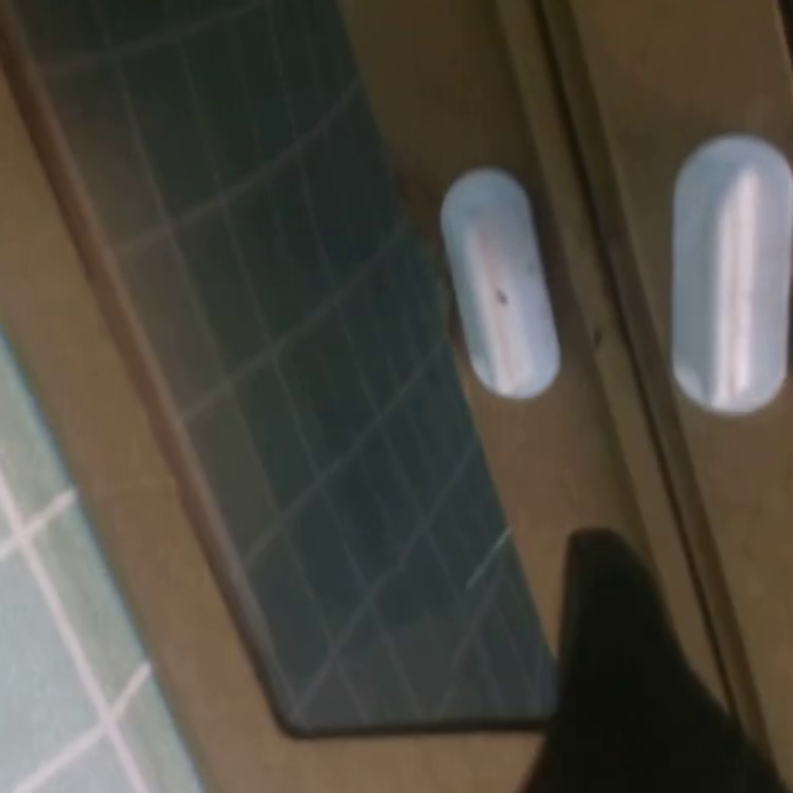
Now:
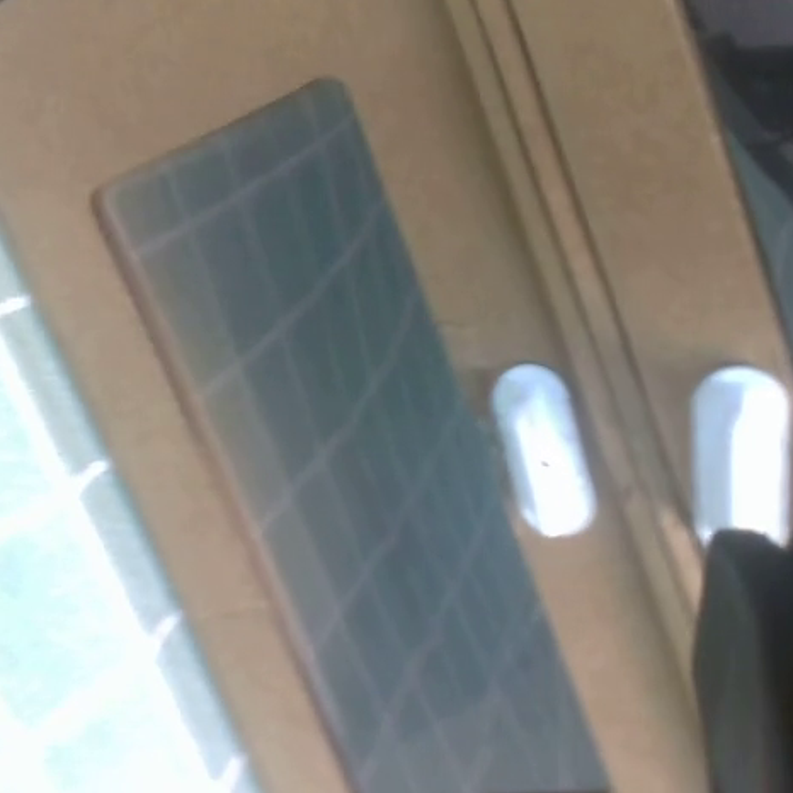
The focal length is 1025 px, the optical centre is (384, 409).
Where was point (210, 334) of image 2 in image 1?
[99, 134]
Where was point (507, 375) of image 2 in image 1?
[460, 182]
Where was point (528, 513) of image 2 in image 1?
[479, 365]
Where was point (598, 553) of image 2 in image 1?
[561, 423]
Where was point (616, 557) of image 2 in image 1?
[583, 425]
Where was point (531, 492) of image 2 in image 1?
[483, 337]
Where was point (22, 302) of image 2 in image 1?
out of view
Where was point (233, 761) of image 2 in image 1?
[131, 669]
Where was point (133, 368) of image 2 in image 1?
[8, 179]
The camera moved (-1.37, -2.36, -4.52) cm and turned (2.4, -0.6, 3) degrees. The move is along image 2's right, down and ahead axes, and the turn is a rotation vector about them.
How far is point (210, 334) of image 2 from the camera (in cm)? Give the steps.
In image 1: (99, 134)
Lens distortion: small
With the camera's turn undone = (99, 134) rotated by (-2.4, 0.6, -3) degrees = (101, 195)
Parallax in y = 195 - 334 = -139 px
Pixels from centre = 195 - 409 = -214 px
Depth = (focal length × move down - pixels from centre × move ahead) / parallax = (1025 × (-2.36) - (-214) × (-4.52)) / (-139) = (-2419 - 967.28) / (-139) = -3386.28 / (-139) = 24.4 cm
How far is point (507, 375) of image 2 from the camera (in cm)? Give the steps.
In image 1: (460, 182)
Lens distortion: small
With the camera's turn undone = (460, 182) rotated by (-2.4, 0.6, -3) degrees = (459, 223)
Parallax in y = 223 - 375 = -152 px
Pixels from centre = 223 - 409 = -186 px
Depth = (focal length × move down - pixels from centre × move ahead) / parallax = (1025 × (-2.36) - (-186) × (-4.52)) / (-152) = (-2419 - 840.72) / (-152) = -3259.72 / (-152) = 21.4 cm
